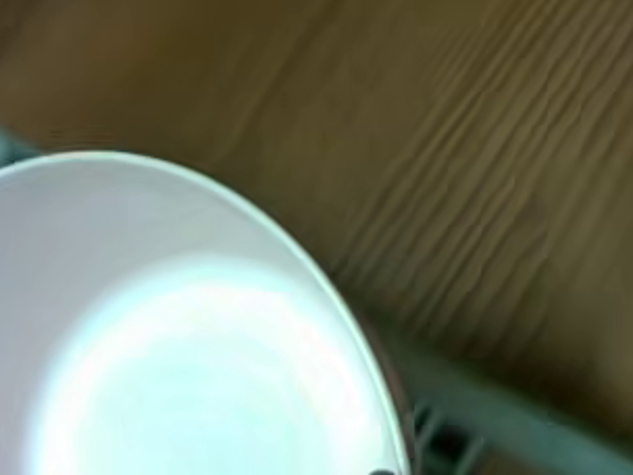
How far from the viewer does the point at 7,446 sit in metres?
0.153

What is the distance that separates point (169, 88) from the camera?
1.202 ft

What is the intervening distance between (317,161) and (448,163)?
2.48 inches

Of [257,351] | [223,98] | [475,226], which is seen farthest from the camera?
[223,98]

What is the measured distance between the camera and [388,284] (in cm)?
29.5

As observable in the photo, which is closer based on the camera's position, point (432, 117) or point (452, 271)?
point (452, 271)

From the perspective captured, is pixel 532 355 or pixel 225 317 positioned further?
pixel 532 355

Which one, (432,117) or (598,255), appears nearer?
(598,255)

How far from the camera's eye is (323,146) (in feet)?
1.067

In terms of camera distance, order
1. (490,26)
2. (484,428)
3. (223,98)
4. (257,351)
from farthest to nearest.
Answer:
(223,98) > (490,26) > (484,428) > (257,351)

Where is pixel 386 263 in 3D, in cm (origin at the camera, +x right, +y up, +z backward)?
(3.1, -1.2, -29.8)

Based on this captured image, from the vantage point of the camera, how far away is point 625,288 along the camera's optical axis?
0.259 m

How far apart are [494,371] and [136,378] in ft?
0.539

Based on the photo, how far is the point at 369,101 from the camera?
324 millimetres

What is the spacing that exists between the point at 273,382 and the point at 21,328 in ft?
0.178

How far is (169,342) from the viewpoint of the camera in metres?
0.146

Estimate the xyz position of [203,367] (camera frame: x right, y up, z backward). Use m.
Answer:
(-0.023, -0.027, -0.144)

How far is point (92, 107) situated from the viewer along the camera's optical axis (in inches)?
14.97

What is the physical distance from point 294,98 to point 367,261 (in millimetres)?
93

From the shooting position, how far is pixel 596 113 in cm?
28.4

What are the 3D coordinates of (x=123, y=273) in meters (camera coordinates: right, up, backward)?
(-0.039, -0.008, -0.144)

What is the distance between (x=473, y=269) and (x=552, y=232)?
3.7cm

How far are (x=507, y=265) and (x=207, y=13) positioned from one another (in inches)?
8.30
